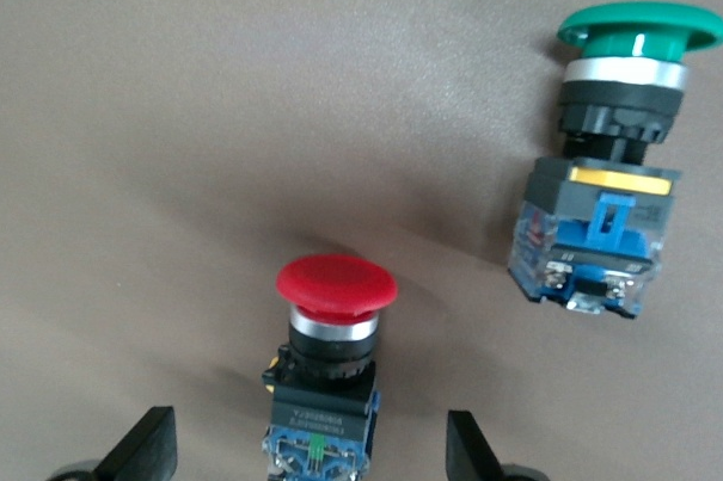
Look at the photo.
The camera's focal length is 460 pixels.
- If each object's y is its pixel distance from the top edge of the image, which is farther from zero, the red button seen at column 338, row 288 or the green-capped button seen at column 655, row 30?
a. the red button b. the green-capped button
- a
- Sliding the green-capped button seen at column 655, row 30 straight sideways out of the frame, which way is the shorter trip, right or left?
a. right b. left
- a
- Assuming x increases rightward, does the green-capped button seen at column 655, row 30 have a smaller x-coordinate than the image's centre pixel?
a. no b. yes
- a
